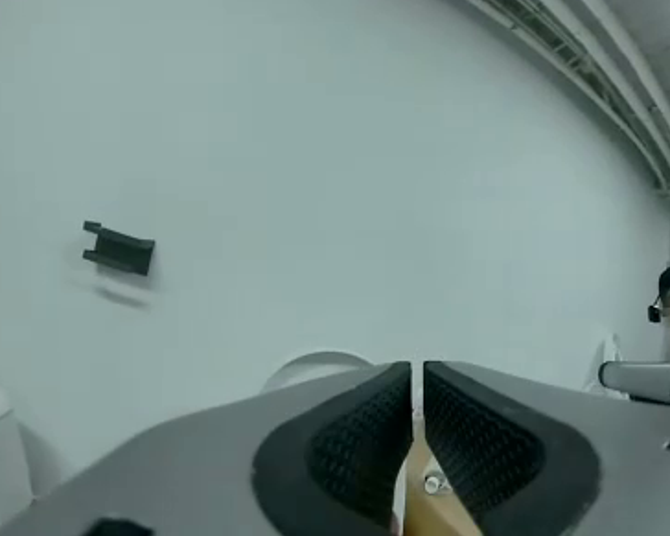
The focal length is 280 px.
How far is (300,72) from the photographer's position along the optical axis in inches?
29.94

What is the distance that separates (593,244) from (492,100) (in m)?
1.041

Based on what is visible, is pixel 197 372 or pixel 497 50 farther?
pixel 497 50

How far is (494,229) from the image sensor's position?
0.958 m

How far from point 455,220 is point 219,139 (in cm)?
80.0

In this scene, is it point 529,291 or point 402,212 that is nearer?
point 402,212

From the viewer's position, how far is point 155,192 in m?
0.706

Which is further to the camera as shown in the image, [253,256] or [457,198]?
[457,198]

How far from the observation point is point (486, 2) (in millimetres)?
791

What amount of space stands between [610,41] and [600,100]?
1.272ft

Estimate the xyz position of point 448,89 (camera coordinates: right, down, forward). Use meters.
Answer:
(0.411, -0.699, 0.881)

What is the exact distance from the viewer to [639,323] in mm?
1369

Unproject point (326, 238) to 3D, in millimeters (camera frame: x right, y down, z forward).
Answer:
(-25, -85, 819)

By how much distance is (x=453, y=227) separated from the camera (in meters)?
0.913

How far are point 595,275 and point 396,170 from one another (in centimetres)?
137.0

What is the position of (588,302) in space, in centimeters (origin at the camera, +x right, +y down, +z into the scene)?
(137.2, 24.7, 114.0)

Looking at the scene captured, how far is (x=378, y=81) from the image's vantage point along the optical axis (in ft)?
2.680

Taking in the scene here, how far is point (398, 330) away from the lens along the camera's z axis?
88.6 centimetres

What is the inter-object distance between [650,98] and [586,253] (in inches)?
45.17

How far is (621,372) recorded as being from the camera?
0.143m

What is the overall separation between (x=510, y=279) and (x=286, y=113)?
1035 mm
